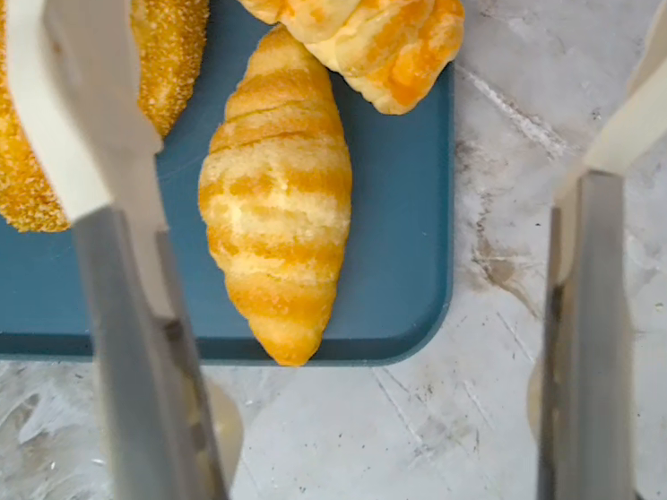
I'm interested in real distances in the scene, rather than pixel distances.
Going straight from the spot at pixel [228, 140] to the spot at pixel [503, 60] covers 140 millimeters.
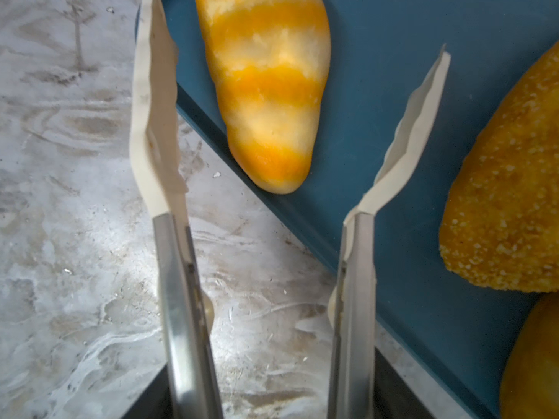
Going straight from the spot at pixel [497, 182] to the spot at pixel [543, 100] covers 39 millimeters.
